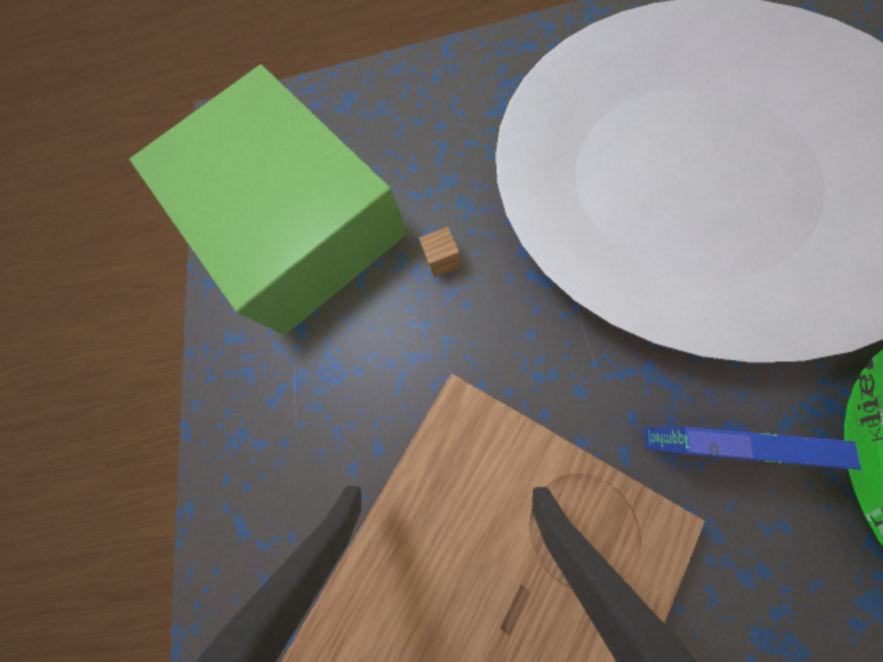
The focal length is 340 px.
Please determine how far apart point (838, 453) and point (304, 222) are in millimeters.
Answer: roughly 266 millimeters
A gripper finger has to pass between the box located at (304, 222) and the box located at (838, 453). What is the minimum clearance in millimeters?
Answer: roughly 185 millimeters
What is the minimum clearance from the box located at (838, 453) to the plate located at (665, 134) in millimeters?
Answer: roughly 34 millimeters
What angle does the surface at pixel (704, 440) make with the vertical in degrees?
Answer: roughly 90°
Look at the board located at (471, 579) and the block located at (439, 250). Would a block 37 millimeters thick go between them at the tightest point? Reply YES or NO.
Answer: YES
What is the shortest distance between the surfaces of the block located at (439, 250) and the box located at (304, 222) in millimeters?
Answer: roughly 19 millimeters
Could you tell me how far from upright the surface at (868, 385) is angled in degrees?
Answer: roughly 64°
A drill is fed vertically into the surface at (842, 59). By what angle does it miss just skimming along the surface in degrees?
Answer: roughly 65°
